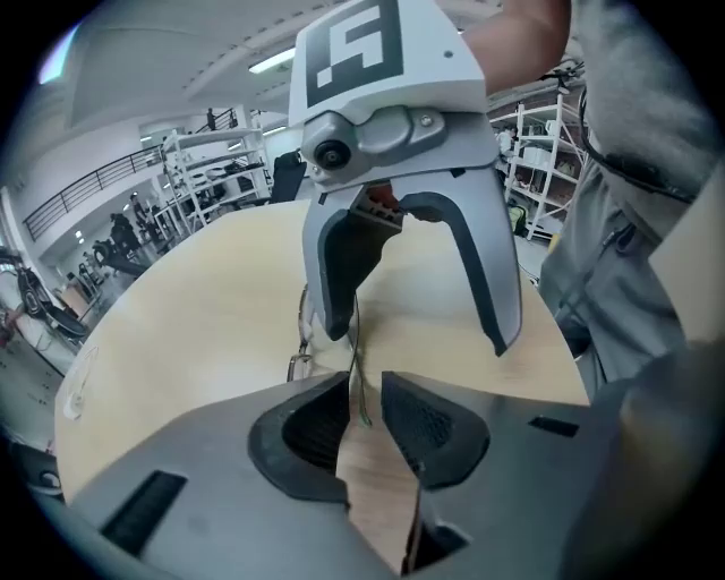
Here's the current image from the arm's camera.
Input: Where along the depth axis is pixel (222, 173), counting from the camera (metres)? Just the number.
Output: 2.083
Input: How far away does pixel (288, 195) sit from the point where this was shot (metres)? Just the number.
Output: 1.253
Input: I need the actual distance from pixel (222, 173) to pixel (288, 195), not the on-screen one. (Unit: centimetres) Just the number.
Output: 231.9
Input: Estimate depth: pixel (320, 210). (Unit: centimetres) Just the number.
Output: 12.2
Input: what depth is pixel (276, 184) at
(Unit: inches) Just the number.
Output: 51.3
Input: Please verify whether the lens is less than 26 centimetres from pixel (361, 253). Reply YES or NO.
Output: YES
